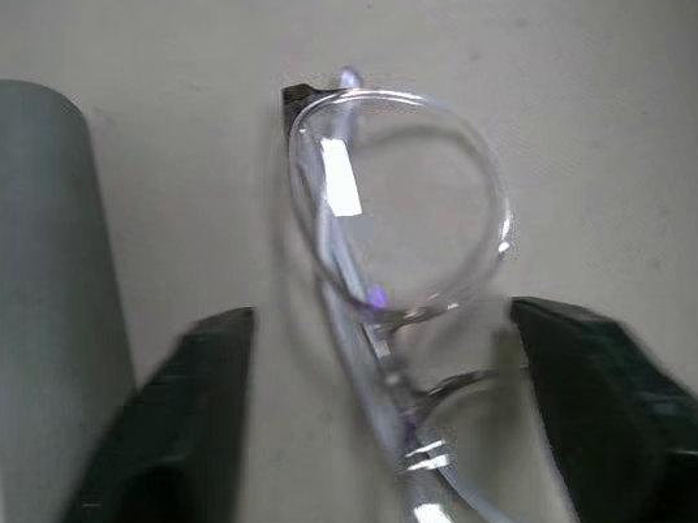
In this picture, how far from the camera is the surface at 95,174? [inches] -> The depth is 4.8 in.
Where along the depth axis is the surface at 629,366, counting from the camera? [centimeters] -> Close to 7.2 cm.
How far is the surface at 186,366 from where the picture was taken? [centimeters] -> The surface at 186,366 sits about 7.6 cm away.
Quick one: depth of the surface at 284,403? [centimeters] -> Maybe 10.9 cm.
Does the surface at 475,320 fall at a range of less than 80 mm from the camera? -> No.
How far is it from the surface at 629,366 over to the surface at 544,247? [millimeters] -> Approximately 42 mm.
